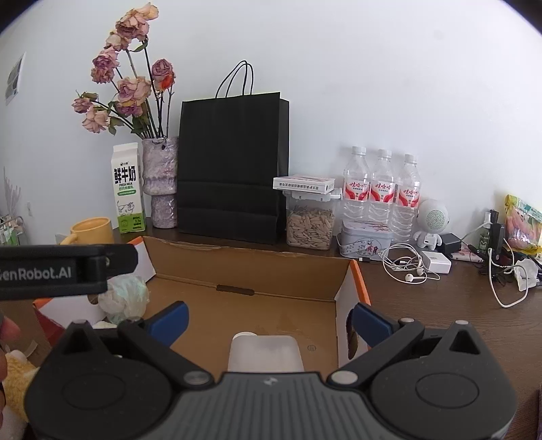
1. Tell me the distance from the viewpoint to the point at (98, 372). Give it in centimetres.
The point at (98, 372) sits about 4.9 cm away.
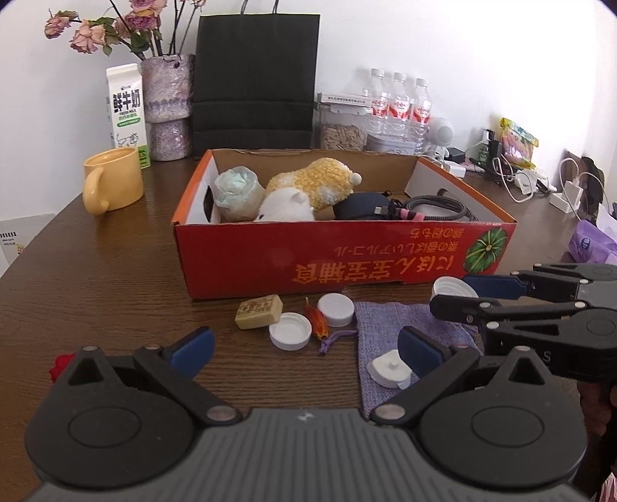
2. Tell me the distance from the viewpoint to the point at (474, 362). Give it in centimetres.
The point at (474, 362) sits about 7.7 cm away.
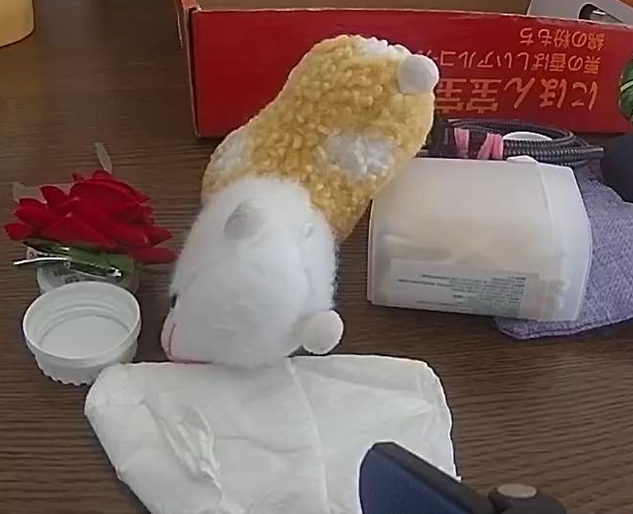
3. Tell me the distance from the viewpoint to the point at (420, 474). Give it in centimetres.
The point at (420, 474) sits about 11.9 cm away.
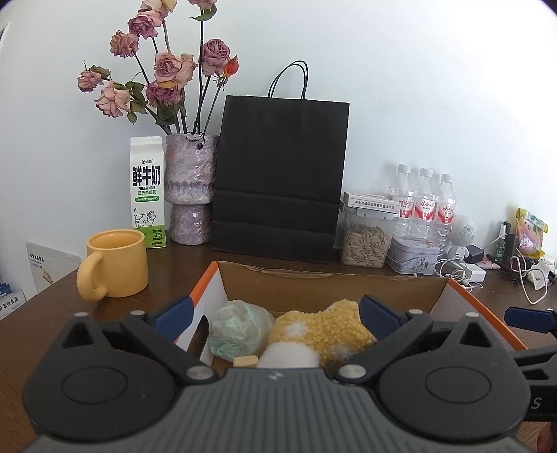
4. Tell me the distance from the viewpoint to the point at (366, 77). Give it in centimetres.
The point at (366, 77) sits about 51.8 cm away.
